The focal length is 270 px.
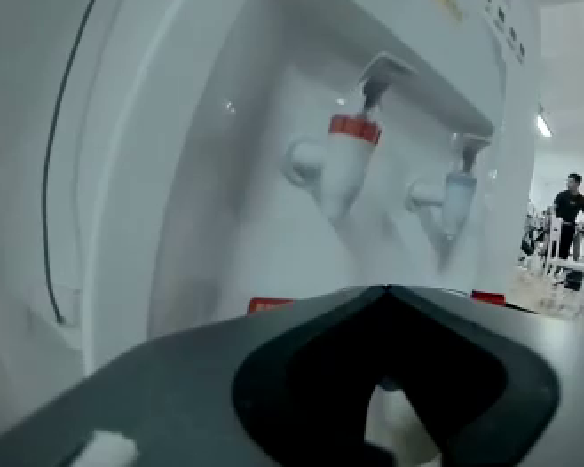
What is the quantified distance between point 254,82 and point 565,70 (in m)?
4.904

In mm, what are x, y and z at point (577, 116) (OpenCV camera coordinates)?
(5190, -1919, 2740)

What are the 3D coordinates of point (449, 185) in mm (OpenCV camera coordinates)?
(111, -31, 167)

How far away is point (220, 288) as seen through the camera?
0.157 metres

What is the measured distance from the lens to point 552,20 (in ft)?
4.856

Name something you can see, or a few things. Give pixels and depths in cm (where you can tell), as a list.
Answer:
- red tap [341, 155]: 10.8 cm
- person [568, 213]

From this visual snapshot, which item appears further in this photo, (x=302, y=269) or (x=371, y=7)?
(x=302, y=269)

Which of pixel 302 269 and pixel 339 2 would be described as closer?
pixel 339 2

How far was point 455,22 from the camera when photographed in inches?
5.19

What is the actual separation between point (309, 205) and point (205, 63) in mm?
98

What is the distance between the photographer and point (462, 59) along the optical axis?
145 millimetres

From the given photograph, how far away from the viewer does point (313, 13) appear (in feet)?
0.382

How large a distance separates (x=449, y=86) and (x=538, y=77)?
1.509 m

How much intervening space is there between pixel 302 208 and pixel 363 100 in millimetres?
79

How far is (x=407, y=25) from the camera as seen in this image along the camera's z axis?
0.117 meters

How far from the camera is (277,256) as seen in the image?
0.169m

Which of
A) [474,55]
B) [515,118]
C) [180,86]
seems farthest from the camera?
[515,118]

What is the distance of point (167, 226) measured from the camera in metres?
0.120
